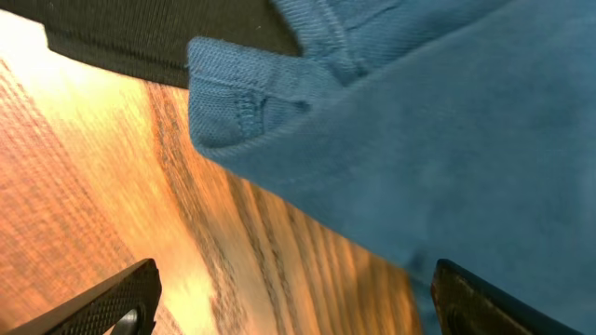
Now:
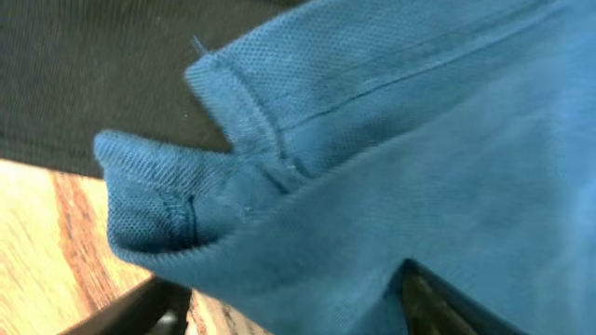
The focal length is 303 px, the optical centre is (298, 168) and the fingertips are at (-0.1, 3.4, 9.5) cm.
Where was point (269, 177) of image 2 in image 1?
[336, 75]
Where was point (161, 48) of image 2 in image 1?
out of view
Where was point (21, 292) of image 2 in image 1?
[125, 192]
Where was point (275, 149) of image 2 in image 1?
[345, 46]
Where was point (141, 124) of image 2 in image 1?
[222, 35]
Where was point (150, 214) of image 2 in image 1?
[227, 114]
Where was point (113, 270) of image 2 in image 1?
[196, 173]
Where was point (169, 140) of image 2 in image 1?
[250, 45]
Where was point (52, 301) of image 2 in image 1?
[149, 200]
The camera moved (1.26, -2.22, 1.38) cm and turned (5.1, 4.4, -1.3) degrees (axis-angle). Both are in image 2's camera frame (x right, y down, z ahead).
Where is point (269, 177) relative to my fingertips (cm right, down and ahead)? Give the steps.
Same point in image 1: (336, 75)
Lens distortion: small
With the camera's turn undone = (336, 75) rotated by (-5.1, -4.4, 1.3) degrees = (314, 105)
Parallax in y = 105 − 177 = -72 px
Pixels from centre = 105 − 168 = -63 px
Depth = (focal length × move down − pixels from centre × move ahead) / parallax = (303 × (-2.22) − (-63) × 1.38) / (-72) = (-672.66 − (-86.94)) / (-72) = -585.72 / (-72) = 8.1 cm
Right of the camera = (x − centre x) × depth / focal length = (269 − 298) × 8.1 / 303 = -0.8 cm
Down from the camera = (y − centre y) × depth / focal length = (177 − 168) × 8.1 / 303 = 0.2 cm
From the fingertips = (right, down, depth) − fingertips = (-0.8, 0.2, 8.1) − (-0.1, 3.4, 9.5) = (-0.7, -3.2, -1.4) cm
Would the fingertips close on that exact spot? no
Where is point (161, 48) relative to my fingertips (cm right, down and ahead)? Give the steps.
Same point in image 1: out of view, so can't triangulate
Depth by eye ≈ 7.7 cm
Right of the camera = (x − centre x) × depth / focal length = (161 − 298) × 7.7 / 303 = -3.5 cm
Down from the camera = (y − centre y) × depth / focal length = (48 − 168) × 7.7 / 303 = -3.0 cm
From the fingertips = (right, down, depth) − fingertips = (-3.5, -3.0, 7.7) − (-0.1, 3.4, 9.5) = (-3.4, -6.4, -1.8) cm
Would the fingertips close on that exact spot? no
